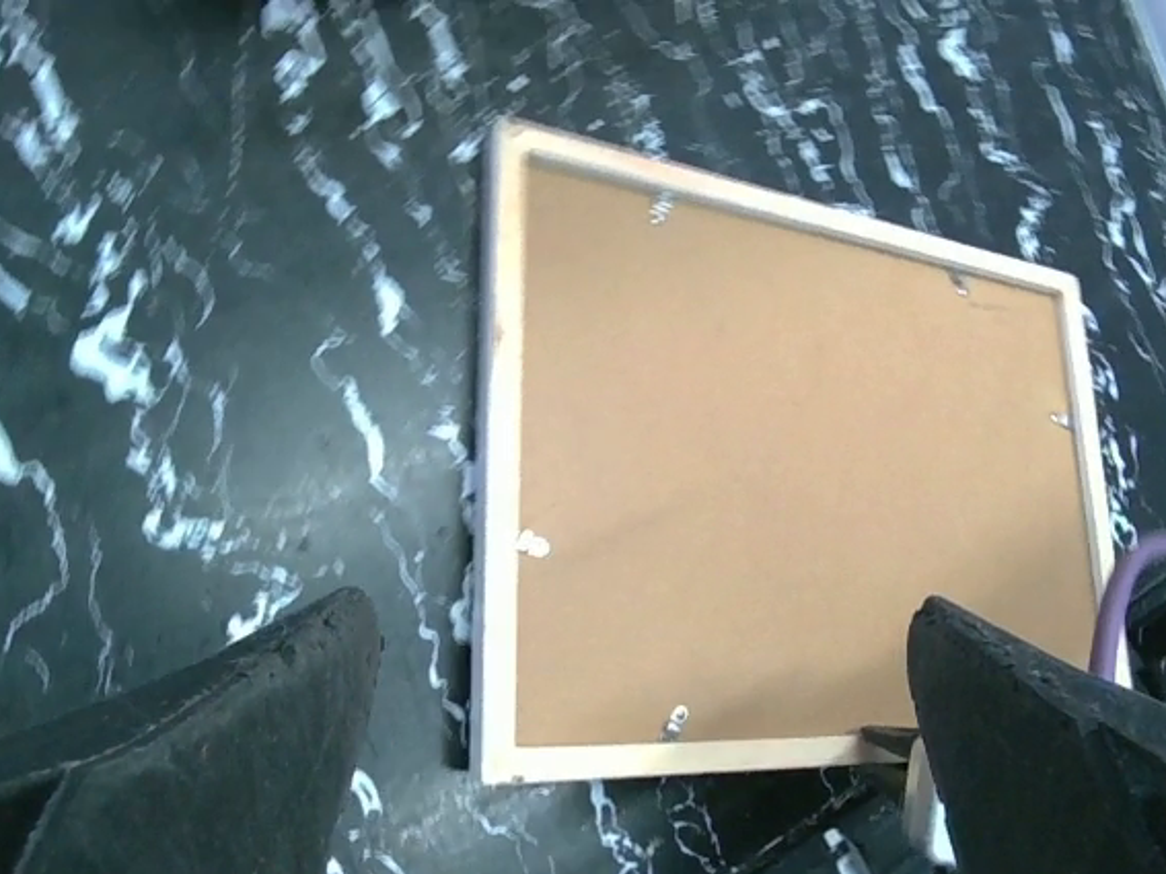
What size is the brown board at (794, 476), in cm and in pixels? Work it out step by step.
Real size ≈ 34.0 cm
Edge pixels: (786, 766), (803, 203)
Apparent size = sqrt((803 - 786)^2 + (766 - 203)^2) = 563 px
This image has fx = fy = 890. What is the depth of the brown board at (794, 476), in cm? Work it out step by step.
Distance = focal length * real size / apparent size = 890 * 34.0 / 563 = 53.7 cm
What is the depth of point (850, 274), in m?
0.574
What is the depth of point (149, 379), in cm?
39.2
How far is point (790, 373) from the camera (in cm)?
53.9
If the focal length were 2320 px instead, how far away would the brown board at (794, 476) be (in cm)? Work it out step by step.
Distance = focal length * real size / apparent size = 2320 * 34.0 / 563 = 140.1 cm
